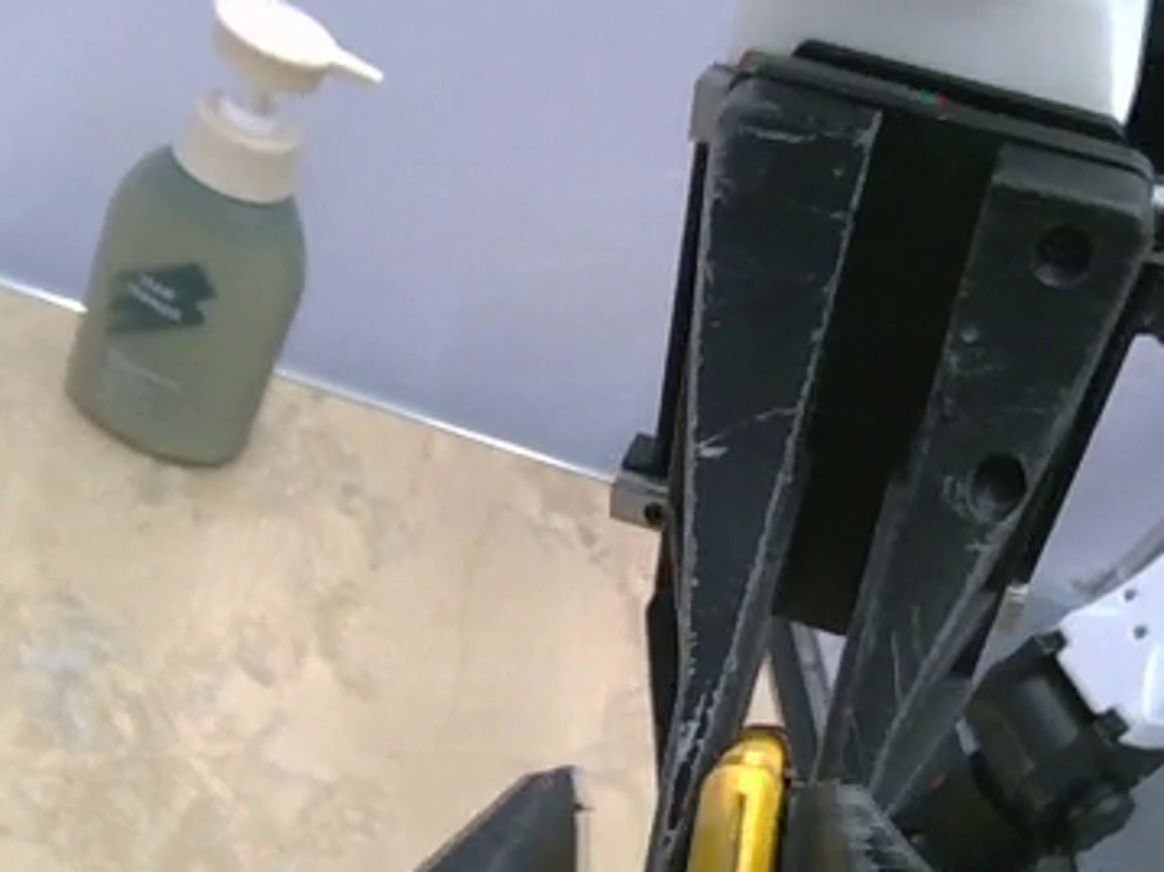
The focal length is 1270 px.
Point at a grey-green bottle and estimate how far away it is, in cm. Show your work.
Position in the image: (196, 290)
Edge pixels: (133, 444), (296, 10)
Size in the image = √((296 - 133)² + (444 - 10)²) = 464 px
Physical size ≈ 20.7 cm
Depth = focal length × physical size / size in the image = 1270 × 20.7 / 464 = 56.7 cm
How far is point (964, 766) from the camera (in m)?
0.632
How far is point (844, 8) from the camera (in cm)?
17.7
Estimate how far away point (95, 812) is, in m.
0.455
